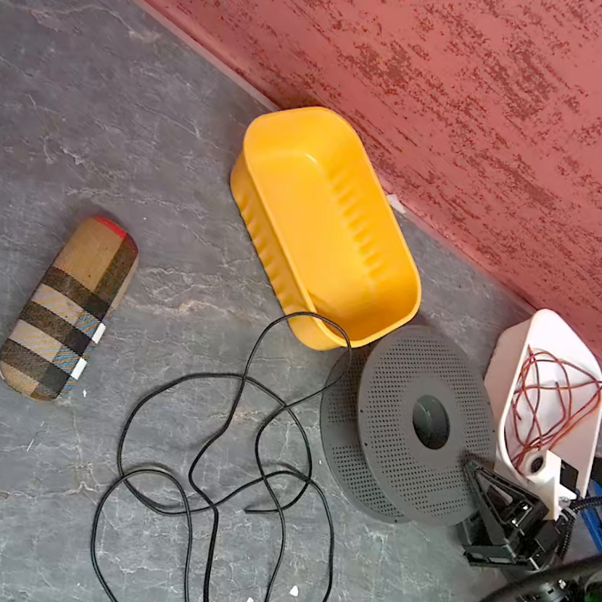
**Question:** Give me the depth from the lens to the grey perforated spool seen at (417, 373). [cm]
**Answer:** 52.5 cm

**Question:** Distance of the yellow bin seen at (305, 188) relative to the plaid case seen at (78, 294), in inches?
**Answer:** 12.2 in

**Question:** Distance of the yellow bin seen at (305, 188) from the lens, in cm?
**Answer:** 59.0 cm

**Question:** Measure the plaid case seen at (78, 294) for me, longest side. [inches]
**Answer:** 6.1 in

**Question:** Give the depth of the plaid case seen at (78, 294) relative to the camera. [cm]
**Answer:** 40.4 cm

